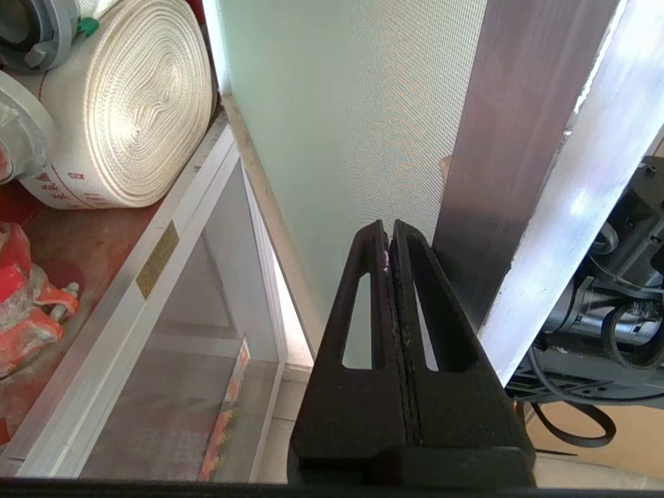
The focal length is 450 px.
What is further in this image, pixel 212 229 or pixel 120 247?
pixel 212 229

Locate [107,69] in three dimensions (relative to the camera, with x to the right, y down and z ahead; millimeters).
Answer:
(-220, -176, 451)

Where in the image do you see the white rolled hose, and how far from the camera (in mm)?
(126, 111), 484 mm

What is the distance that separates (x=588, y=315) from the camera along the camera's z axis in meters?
0.30

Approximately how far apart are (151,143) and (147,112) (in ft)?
0.11

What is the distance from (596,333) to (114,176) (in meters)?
0.46

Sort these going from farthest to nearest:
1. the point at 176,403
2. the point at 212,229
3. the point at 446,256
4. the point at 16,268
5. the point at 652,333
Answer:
the point at 212,229 > the point at 176,403 > the point at 16,268 > the point at 652,333 > the point at 446,256

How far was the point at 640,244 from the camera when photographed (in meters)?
0.26

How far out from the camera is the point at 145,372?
503 millimetres

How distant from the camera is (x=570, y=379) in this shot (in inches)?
13.38

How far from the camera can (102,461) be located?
0.43 meters

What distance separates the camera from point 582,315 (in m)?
0.30

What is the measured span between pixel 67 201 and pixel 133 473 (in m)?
0.30

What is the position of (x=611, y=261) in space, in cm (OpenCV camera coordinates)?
(17.1, 0.8, 27.3)

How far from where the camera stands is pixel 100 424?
42.7cm

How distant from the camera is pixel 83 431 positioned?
40.5 centimetres

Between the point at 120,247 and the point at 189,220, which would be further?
the point at 189,220

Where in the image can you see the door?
(527, 138)

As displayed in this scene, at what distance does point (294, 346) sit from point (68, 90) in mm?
885
